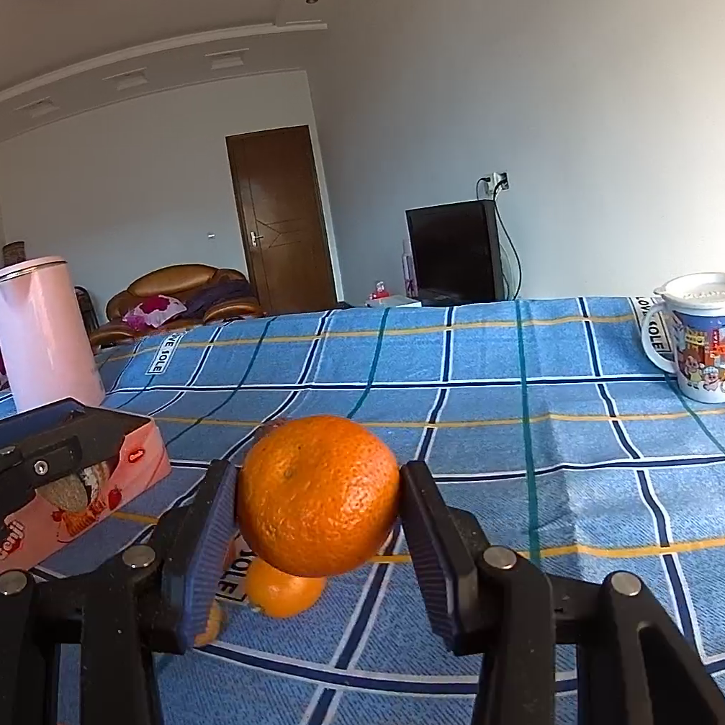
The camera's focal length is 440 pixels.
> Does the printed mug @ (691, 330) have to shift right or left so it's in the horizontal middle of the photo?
Left.
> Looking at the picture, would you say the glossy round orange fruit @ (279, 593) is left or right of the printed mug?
Left.
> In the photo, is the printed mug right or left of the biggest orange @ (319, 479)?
Right.
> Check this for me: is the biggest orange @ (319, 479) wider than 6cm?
Nope.
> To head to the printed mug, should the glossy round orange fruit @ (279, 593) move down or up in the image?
Up.
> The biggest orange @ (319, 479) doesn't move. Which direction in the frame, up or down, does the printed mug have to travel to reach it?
Down.
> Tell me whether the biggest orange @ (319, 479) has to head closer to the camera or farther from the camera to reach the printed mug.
Farther.
